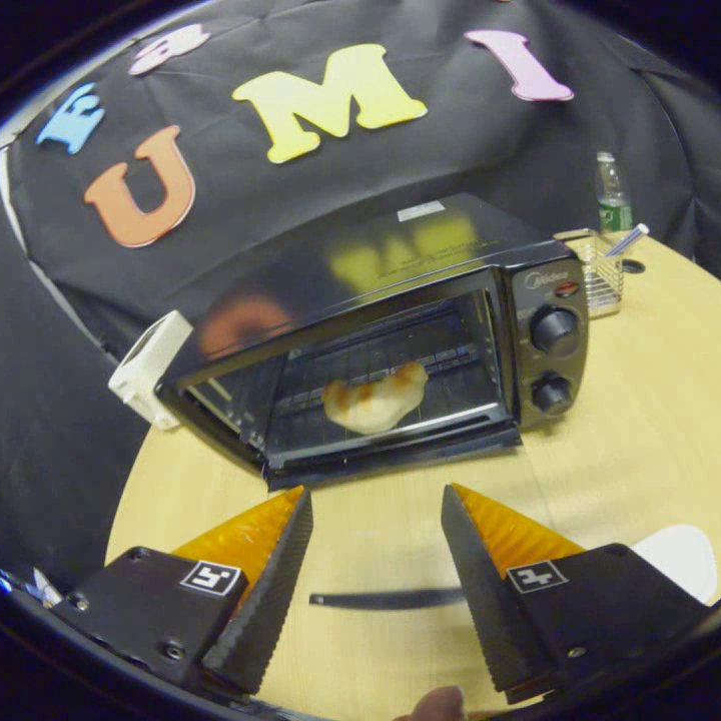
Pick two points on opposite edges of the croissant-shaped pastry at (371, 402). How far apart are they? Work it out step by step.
True size ≈ 10.4 cm
Edge pixels: (326, 414), (424, 390)
Apparent size = √((424 − 326)² + (414 − 390)²) = 101 px
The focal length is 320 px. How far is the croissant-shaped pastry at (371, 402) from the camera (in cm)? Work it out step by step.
Distance from the camera = focal length × true size / apparent size = 320 × 10.4 / 101 = 33.0 cm
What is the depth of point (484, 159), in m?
0.504
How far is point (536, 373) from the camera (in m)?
0.220
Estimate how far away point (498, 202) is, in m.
0.564
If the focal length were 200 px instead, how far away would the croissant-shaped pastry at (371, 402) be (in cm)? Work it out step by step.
Distance from the camera = focal length × true size / apparent size = 200 × 10.4 / 101 = 20.6 cm
